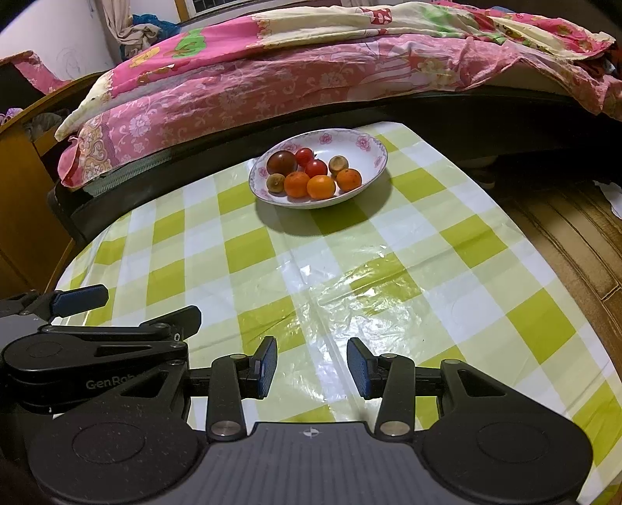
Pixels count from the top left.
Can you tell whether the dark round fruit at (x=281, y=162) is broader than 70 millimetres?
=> No.
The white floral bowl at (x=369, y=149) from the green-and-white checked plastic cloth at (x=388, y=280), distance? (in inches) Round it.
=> 8 inches.
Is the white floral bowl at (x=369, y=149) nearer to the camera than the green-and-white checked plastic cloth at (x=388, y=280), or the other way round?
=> The green-and-white checked plastic cloth.
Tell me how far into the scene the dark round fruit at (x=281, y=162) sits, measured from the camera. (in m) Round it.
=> 0.36 metres.
